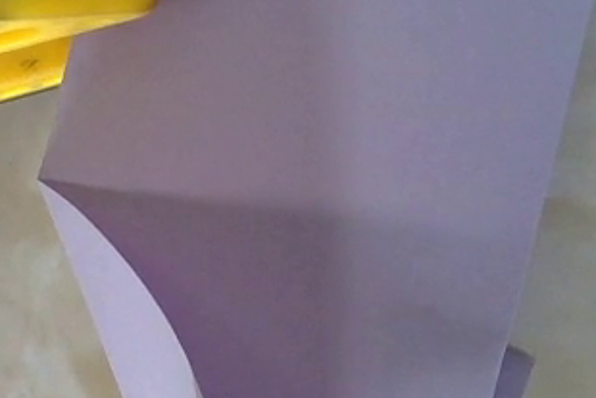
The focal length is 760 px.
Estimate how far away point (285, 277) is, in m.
0.15
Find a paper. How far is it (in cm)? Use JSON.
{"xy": [308, 150], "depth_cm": 14.8}
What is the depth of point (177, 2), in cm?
15.8
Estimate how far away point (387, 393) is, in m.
0.14
